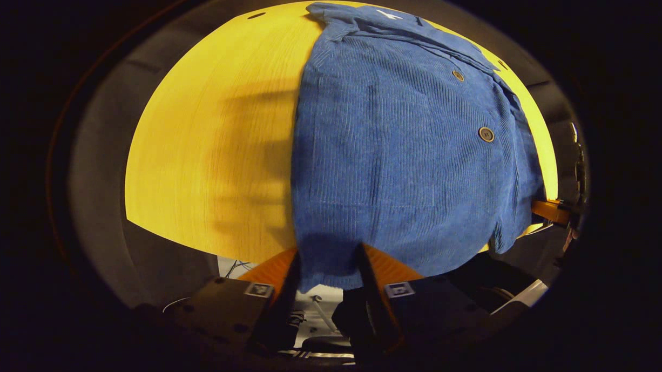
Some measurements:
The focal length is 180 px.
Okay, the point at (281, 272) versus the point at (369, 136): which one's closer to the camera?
Closer: the point at (281, 272)
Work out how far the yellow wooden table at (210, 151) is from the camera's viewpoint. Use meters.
The depth is 0.132 meters.
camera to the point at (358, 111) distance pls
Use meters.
0.129 meters from the camera.
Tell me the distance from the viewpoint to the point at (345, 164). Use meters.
Depth: 0.125 meters.
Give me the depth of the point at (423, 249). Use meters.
Somewhere near 0.138 meters.
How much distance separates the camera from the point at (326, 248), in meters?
It's 0.131 meters away.
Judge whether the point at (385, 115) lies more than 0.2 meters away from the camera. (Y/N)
N
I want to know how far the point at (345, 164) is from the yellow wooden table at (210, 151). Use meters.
~0.126 meters
